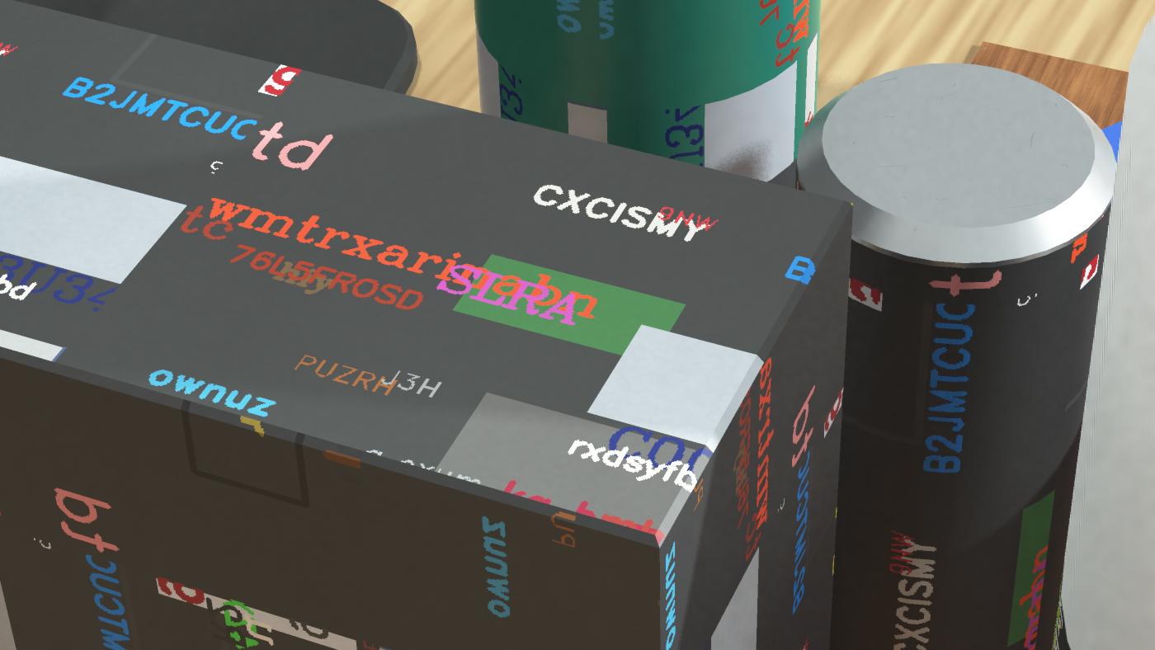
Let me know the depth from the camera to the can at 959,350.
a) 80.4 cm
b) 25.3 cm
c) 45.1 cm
c
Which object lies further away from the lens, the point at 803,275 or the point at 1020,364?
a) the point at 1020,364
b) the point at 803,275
a
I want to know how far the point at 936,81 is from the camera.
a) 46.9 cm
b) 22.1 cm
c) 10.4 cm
a
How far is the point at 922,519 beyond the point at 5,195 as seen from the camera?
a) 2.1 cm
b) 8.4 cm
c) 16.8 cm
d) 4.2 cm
c
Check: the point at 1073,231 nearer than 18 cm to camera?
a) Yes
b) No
b
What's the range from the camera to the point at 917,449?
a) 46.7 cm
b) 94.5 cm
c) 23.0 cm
a
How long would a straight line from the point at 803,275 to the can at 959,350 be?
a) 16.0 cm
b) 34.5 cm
a
